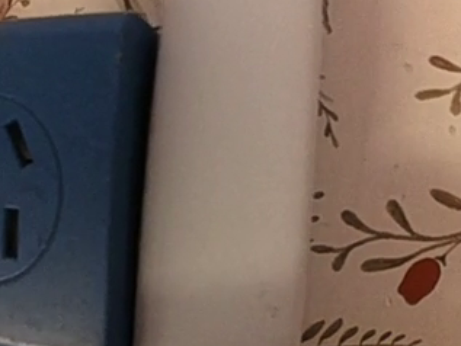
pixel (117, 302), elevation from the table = 5.3 cm
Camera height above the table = 10.9 cm
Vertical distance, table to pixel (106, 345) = 5.5 cm
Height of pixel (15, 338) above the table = 6.1 cm
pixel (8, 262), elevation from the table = 6.2 cm
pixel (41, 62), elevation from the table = 6.2 cm
